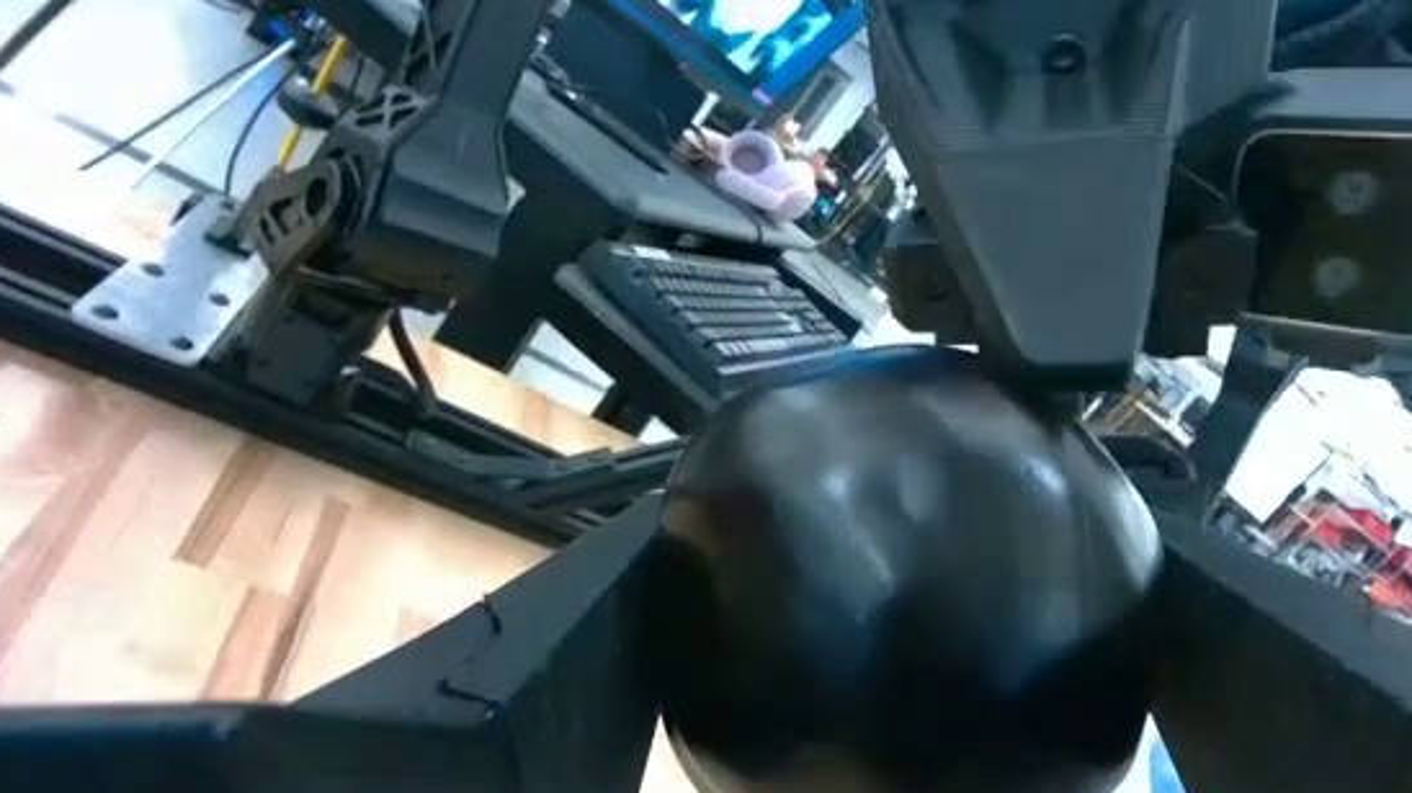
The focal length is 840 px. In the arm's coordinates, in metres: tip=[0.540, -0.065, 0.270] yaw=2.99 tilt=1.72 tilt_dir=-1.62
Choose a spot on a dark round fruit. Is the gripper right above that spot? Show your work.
Dark round fruit: at (908, 536)
Where the gripper would land: (898, 534)
Offset right in the picture ≈ -0.008 m
Offset up in the picture ≈ -0.032 m
Picture right, in the arm's axes = (cos(yaw), sin(yaw)) = (cos(2.99), sin(2.99)) = (-0.989, 0.151)
Picture up, in the arm's axes = (-sin(yaw), cos(yaw)) = (-0.151, -0.989)
Move = offset right × picture right + offset up × picture up = -0.008 × (-0.989, 0.151) + (-0.032) × (-0.151, -0.989) = (0.013, 0.030) m
Target = tip + move = (0.540, -0.065) + (0.013, 0.030) = (0.553, -0.035) m
Length of the move = √(0.013² + 0.030²) = 0.033 m
Lined up (within 0.02 m)? 0.033 ≥ 0.02, so no
